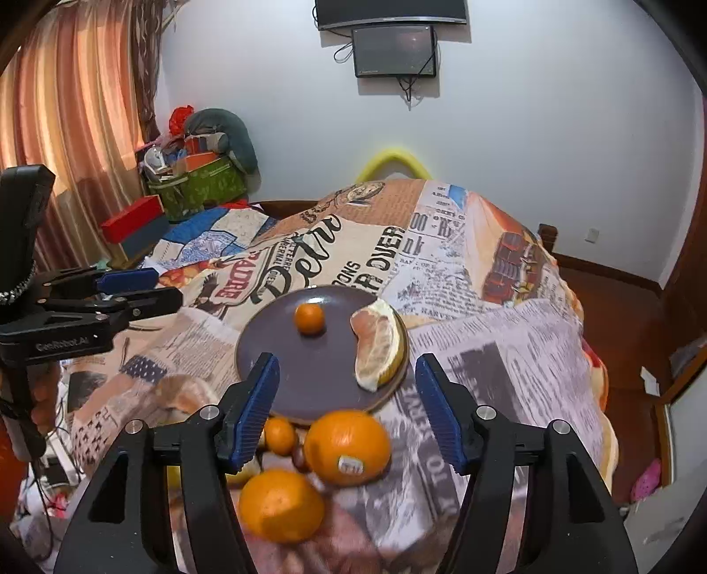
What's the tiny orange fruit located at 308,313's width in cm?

It's about 3.6cm across.

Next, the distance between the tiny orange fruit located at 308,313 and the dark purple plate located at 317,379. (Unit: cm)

Close to 7.8cm.

